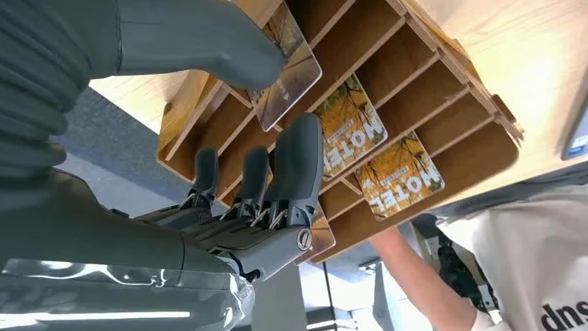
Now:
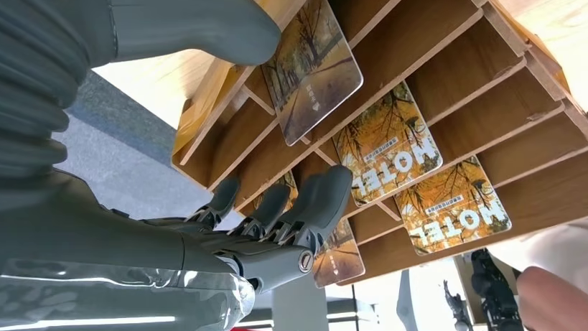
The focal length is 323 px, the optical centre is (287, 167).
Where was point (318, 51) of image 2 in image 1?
[285, 52]
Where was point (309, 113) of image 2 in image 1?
[281, 102]
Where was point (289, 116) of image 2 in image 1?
[264, 107]
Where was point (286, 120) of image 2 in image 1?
[262, 111]
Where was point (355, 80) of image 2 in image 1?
[316, 72]
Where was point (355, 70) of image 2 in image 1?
[315, 65]
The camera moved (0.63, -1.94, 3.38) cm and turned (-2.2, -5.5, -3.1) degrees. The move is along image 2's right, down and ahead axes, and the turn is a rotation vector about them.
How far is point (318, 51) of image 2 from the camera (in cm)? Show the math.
In image 1: (285, 52)
Lens distortion: small
Corrected for the turn = (285, 52) rotated by (2.2, 5.5, 3.1) degrees = (323, 38)
Shift in y = 38 - 51 = -13 px
Pixels from centre = 38 - 167 = -129 px
Depth = (focal length * move down - pixels from centre * move ahead) / shift = (323 * (-1.94) - (-129) * 3.38) / (-13) = (-626.62 - (-436.02)) / (-13) = -190.6 / (-13) = 14.7 cm
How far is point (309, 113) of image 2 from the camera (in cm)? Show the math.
In image 1: (281, 102)
Lens distortion: small
Corrected for the turn = (281, 102) rotated by (2.2, 5.5, 3.1) degrees = (316, 89)
Shift in y = 89 - 113 = -24 px
Pixels from centre = 89 - 167 = -78 px
Depth = (focal length * move down - pixels from centre * move ahead) / shift = (323 * (-1.94) - (-78) * 3.38) / (-24) = (-626.62 - (-263.64)) / (-24) = -362.98 / (-24) = 15.1 cm
